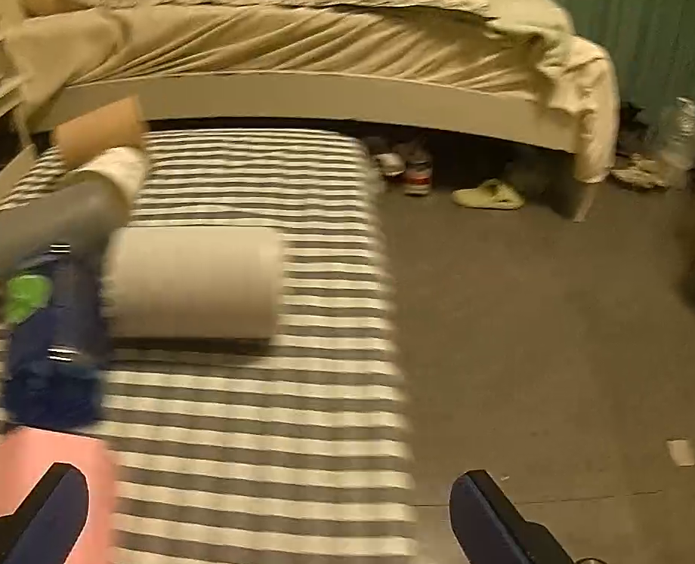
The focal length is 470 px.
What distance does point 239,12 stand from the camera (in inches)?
42.52

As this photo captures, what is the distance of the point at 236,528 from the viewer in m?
0.201

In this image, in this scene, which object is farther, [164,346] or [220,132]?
[220,132]

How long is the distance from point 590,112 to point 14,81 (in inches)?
65.62

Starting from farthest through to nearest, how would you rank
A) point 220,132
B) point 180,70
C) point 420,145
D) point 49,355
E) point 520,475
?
point 420,145 > point 180,70 > point 520,475 > point 220,132 > point 49,355

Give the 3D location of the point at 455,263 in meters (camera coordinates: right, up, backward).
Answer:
(0.291, 0.052, -1.228)

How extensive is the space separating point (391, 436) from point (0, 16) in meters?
1.749

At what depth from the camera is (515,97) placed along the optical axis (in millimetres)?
1218

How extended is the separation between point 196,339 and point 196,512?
119 mm

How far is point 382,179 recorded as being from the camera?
4.748ft

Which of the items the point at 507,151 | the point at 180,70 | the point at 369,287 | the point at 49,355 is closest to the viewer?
the point at 49,355

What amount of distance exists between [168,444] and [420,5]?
1209mm

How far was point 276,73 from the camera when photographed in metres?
1.168

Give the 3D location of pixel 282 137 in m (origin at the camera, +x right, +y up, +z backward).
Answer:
(-0.071, 0.172, -0.528)

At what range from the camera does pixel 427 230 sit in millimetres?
1325

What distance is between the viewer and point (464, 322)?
3.505 ft

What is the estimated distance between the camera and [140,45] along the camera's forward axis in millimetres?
1094

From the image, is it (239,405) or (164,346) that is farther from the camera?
(164,346)

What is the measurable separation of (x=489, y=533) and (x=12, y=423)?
27.3cm

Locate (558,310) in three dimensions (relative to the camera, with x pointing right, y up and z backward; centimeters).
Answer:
(56.0, -6.0, -113.9)

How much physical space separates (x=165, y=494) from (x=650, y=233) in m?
1.908

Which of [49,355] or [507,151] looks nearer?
[49,355]

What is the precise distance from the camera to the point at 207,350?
0.284 meters
